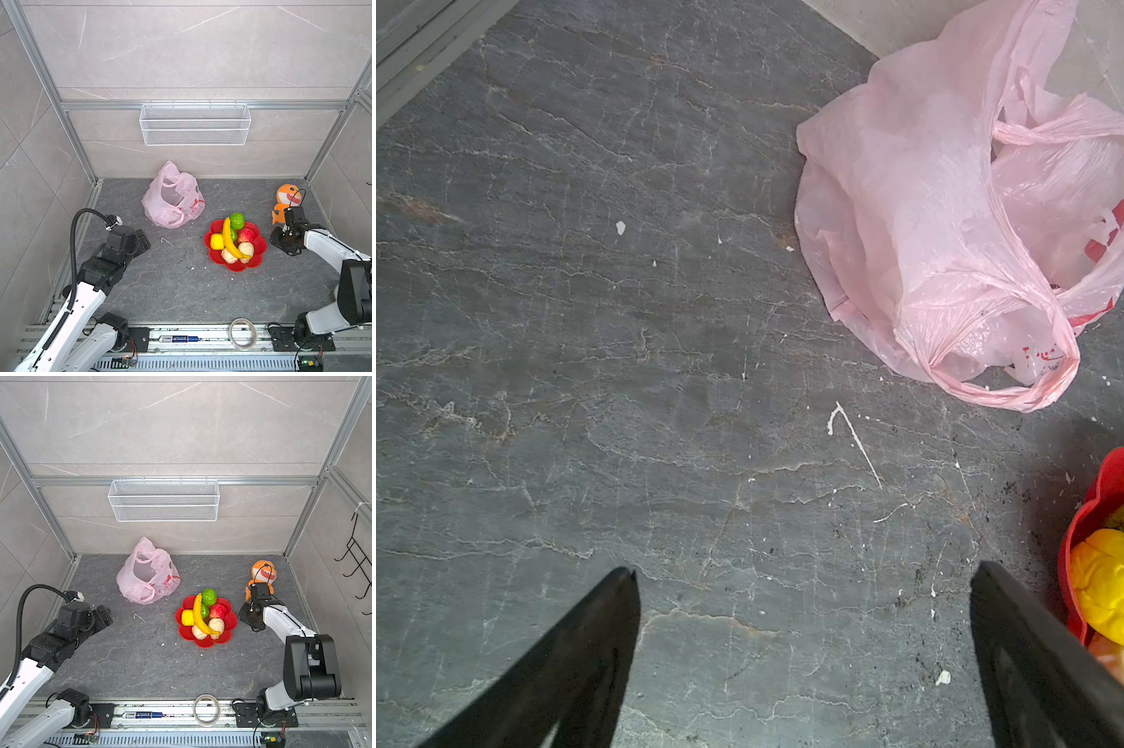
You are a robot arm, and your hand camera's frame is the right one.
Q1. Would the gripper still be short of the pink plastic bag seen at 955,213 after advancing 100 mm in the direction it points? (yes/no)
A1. Yes.

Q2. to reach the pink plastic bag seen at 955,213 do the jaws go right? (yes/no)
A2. Yes.

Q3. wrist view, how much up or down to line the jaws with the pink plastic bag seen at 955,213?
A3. Up: 47 mm.

